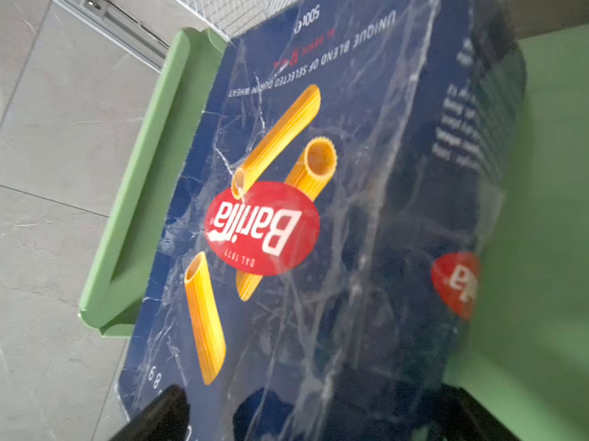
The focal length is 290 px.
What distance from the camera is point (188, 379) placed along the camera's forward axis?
11.2cm

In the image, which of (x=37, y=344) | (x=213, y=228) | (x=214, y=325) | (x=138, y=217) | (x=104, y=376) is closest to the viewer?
(x=214, y=325)

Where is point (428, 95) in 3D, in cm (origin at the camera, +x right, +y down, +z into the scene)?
(3.4, -2.9, 7.2)

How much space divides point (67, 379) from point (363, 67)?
2.221 feet

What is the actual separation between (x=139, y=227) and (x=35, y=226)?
0.42m

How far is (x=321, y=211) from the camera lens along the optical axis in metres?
0.09

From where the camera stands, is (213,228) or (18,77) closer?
(213,228)

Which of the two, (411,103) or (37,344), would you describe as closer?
(411,103)

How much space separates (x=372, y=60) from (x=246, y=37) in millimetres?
110

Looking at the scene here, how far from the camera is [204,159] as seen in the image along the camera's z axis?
0.17 metres

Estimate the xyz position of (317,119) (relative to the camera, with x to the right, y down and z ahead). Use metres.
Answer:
(0.008, -0.032, 0.102)

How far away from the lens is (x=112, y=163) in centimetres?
54.3

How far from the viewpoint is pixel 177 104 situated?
0.20m

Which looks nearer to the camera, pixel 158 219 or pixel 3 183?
pixel 158 219

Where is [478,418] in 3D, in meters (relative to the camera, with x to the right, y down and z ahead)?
(0.048, 0.049, 0.071)

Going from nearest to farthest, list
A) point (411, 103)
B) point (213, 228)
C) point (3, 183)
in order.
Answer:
1. point (411, 103)
2. point (213, 228)
3. point (3, 183)

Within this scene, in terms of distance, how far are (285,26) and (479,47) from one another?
3.67 inches

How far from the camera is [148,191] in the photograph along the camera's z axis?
195 millimetres

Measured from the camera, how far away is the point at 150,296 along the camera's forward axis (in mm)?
166

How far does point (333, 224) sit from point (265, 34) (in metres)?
0.12

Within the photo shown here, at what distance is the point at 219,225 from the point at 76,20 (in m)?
0.56

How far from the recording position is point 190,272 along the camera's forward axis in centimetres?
14.0

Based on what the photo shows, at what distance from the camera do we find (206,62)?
8.21 inches
